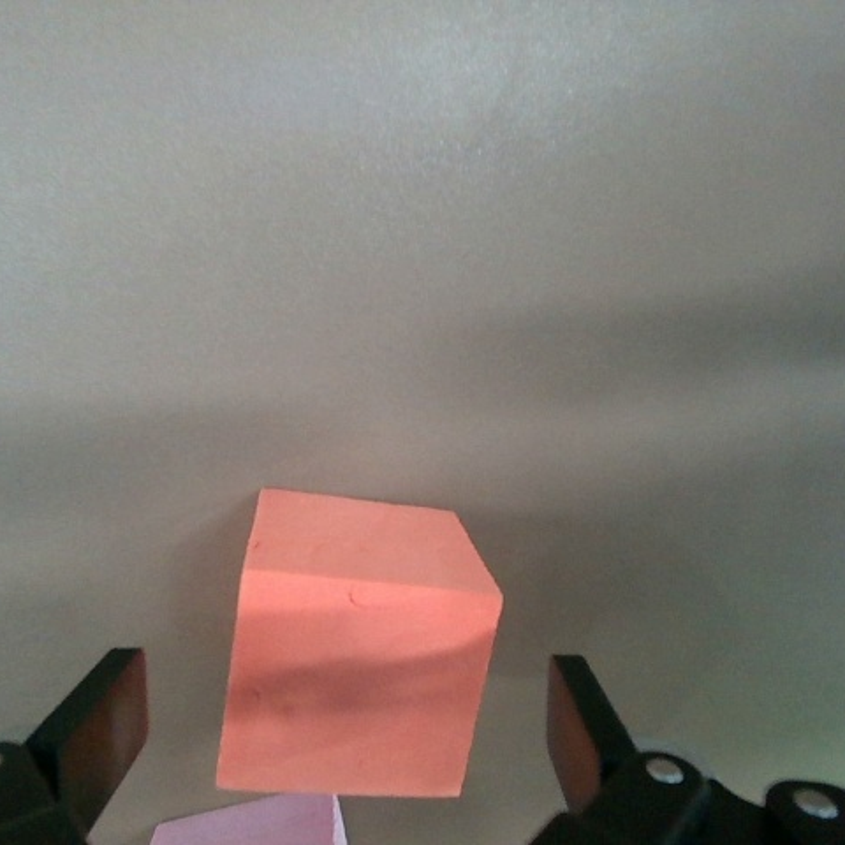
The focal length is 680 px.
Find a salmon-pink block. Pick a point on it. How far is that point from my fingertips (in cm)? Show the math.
Where the fingertips would meet: pixel (348, 688), depth ≈ 16.4 cm
Salmon-pink block: pixel (372, 599), depth ≈ 15.8 cm
Ahead = object depth − fingertip depth = 15.8 − 16.4 = -0.6 cm
Right of the fingertips ≈ 0.6 cm
Down from the fingertips ≈ -2.3 cm
Total distance = √(ahead² + right² + down²) = √((-0.6)² + 0.6² + (-2.3)²) = 2.5 cm
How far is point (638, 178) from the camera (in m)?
0.201
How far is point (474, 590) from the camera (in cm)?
16.2
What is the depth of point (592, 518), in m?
0.224
